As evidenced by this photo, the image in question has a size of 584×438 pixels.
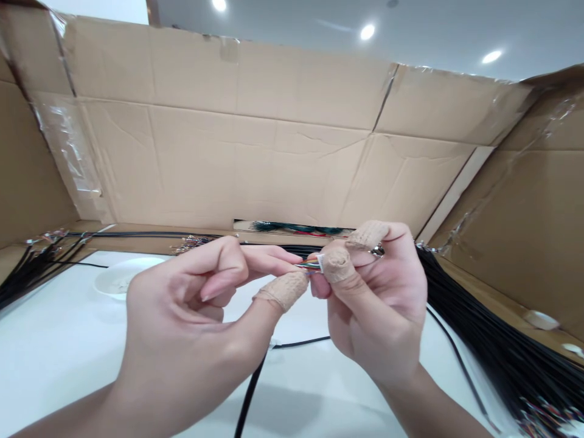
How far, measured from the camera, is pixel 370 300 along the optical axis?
0.346ft

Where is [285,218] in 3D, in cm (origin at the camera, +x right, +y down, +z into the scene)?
(-2.4, -0.2, 65.5)

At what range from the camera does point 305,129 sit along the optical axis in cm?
50.6

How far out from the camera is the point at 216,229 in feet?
2.14

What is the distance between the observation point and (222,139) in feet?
1.64

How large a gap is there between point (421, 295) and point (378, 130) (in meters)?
0.58

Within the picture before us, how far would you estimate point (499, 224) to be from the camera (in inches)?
23.33

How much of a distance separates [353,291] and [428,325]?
445mm

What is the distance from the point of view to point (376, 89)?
471 mm

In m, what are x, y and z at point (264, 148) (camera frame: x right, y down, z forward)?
(-0.076, -0.254, 0.525)

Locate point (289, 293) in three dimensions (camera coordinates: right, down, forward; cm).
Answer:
(-0.2, 5.1, 10.2)

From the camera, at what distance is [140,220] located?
61.7 centimetres

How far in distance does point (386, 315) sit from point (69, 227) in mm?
849

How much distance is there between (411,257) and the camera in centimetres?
12.2

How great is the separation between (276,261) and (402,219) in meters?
0.70

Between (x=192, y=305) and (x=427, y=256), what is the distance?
26.30 inches

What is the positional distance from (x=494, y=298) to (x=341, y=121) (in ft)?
2.30

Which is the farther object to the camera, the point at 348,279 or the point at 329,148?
the point at 329,148

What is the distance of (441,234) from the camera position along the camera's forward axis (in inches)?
28.84
